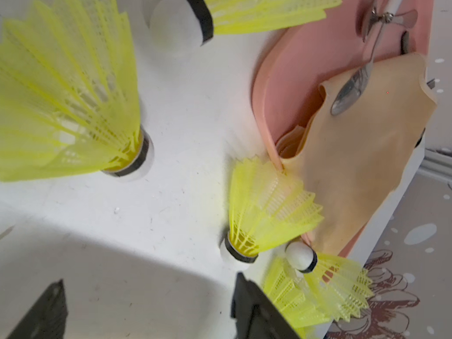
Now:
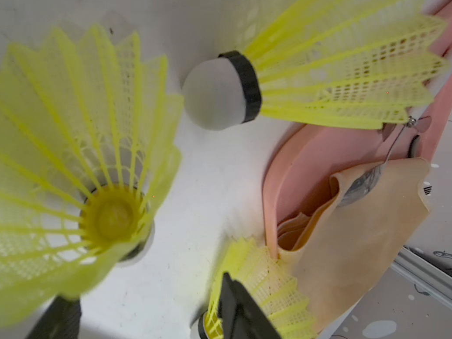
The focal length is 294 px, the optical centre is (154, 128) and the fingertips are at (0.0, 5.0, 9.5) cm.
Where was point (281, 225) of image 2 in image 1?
[281, 140]
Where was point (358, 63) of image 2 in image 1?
out of view
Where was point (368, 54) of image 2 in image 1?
out of view
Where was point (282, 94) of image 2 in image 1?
[227, 8]
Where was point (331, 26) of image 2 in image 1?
out of view
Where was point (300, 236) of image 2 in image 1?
[299, 145]
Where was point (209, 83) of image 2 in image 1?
[168, 17]
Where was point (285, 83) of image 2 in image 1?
out of view
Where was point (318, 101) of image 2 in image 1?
[258, 5]
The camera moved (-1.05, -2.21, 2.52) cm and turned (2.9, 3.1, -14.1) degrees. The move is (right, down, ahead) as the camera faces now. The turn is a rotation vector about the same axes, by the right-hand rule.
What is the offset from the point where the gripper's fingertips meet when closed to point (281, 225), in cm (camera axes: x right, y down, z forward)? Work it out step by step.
Same point in image 1: (281, 140)
Lens distortion: small, but non-square pixels can throw off triangulation
Depth: about 21.0 cm
Right of the camera: about 9.1 cm
Down from the camera: about 6.6 cm
From the fingertips = (right, down, depth) - fingertips = (9.1, 6.6, 21.0) - (0.0, 5.0, 9.5) = (9.1, 1.6, 11.5) cm
Is that point where the fingertips would close? no
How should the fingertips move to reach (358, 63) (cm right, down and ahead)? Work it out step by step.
Same point in image 1: out of view, so can't triangulate
Depth: about 9.9 cm
Right of the camera = (x - centre x) * depth / focal length = (358 - 154) * 9.9 / 294 = 6.9 cm
Down from the camera = (y - centre y) * depth / focal length = (63 - 128) * 9.9 / 294 = -2.2 cm
From the fingertips = (right, down, depth) - fingertips = (6.9, -2.2, 9.9) - (0.0, 5.0, 9.5) = (6.9, -7.2, 0.4) cm
Is that point where the fingertips would close? no
